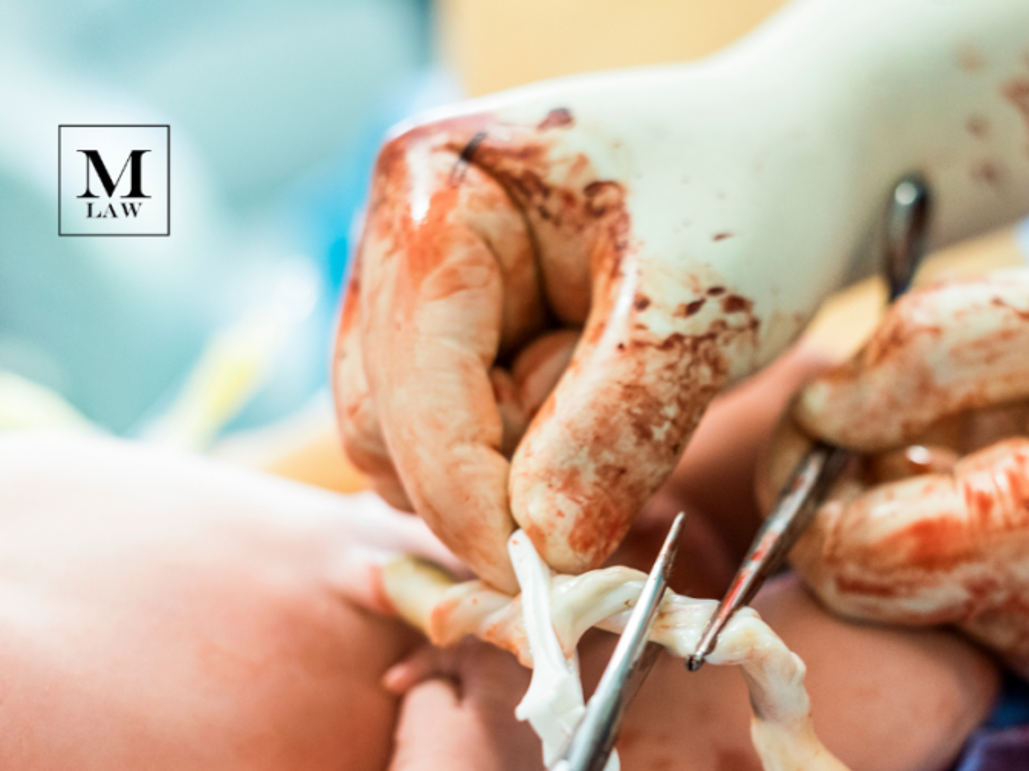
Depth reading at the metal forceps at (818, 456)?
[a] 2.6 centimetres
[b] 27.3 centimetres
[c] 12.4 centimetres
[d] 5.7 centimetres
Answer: [b] 27.3 centimetres
